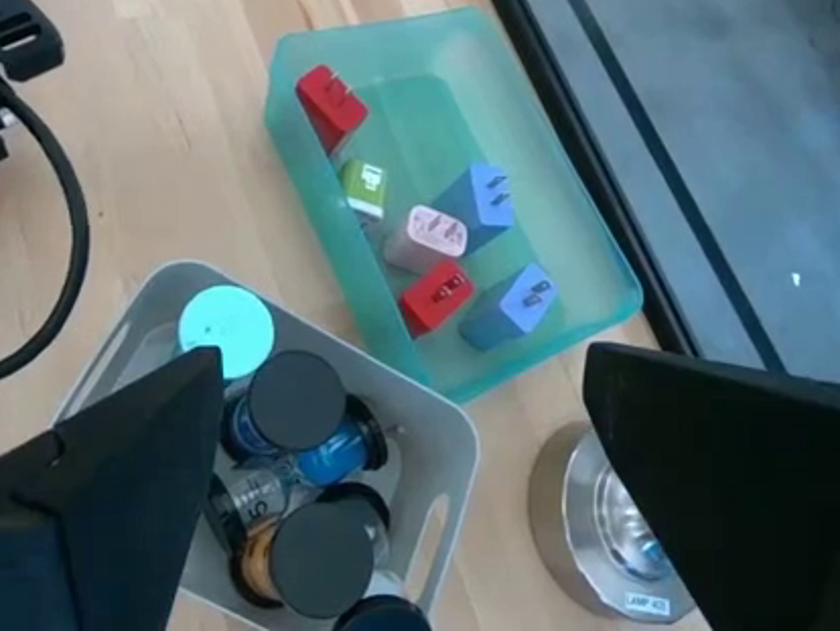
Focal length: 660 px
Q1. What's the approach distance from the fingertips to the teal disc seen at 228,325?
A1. Something like 179 mm.

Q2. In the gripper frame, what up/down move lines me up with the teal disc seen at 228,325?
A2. Move the gripper 78 mm down.

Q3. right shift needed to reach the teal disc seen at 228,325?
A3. no

